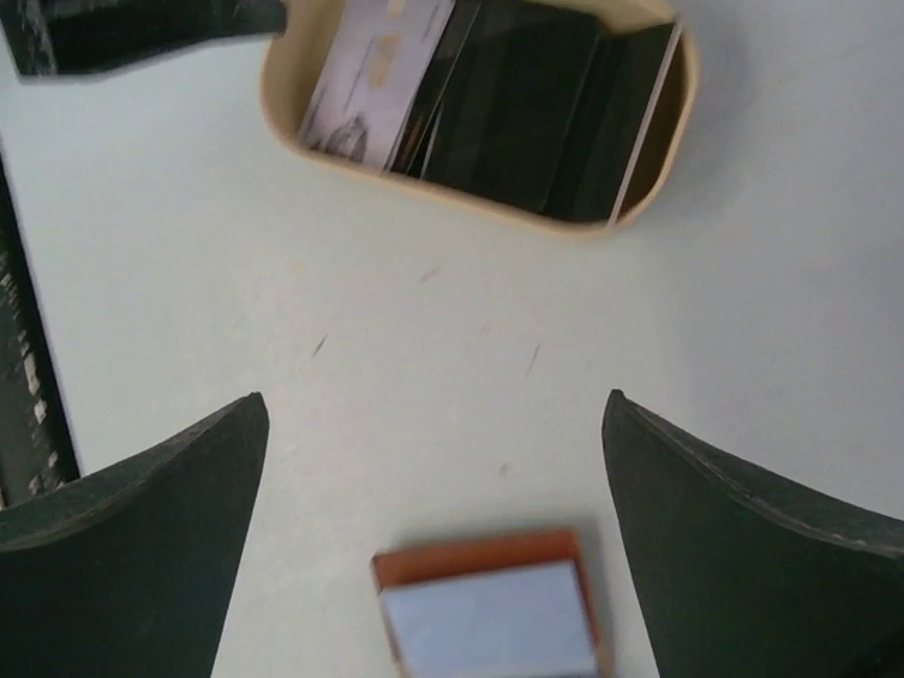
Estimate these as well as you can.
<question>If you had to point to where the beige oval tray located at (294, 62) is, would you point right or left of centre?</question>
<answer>left</answer>
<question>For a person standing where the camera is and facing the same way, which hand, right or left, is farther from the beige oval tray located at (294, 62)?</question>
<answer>right</answer>
